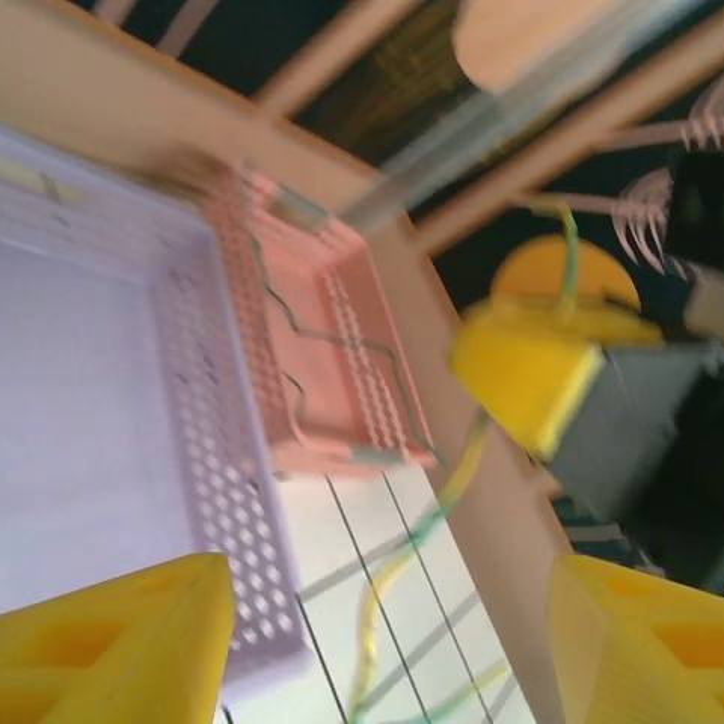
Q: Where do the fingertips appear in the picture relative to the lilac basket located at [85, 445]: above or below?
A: below
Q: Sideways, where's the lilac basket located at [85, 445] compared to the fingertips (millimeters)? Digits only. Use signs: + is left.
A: +197
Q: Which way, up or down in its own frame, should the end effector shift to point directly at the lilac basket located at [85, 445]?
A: down
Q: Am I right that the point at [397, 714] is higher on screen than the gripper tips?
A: no
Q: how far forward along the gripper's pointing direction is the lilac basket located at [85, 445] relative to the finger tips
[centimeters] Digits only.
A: 25.4
